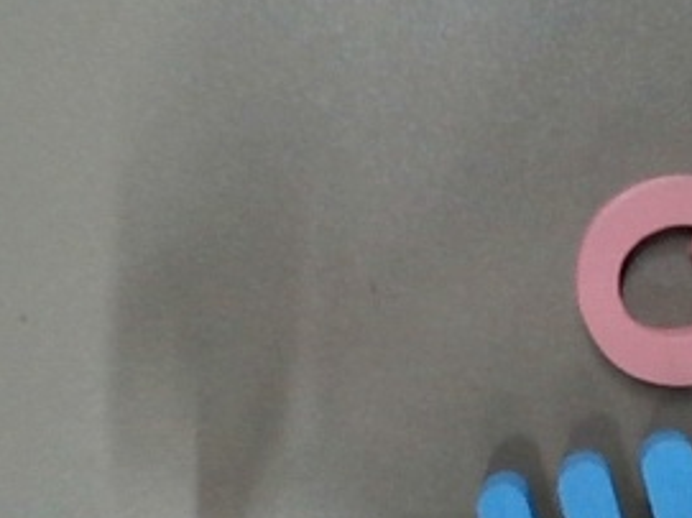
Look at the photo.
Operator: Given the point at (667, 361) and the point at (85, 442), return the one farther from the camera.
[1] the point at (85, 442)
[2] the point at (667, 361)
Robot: [1] the point at (85, 442)
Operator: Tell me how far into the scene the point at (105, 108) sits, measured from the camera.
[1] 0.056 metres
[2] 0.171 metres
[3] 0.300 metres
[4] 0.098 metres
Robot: [2] 0.171 metres
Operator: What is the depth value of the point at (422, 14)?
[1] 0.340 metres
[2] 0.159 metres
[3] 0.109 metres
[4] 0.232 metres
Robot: [2] 0.159 metres
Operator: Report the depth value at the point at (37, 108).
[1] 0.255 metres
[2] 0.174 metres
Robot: [2] 0.174 metres
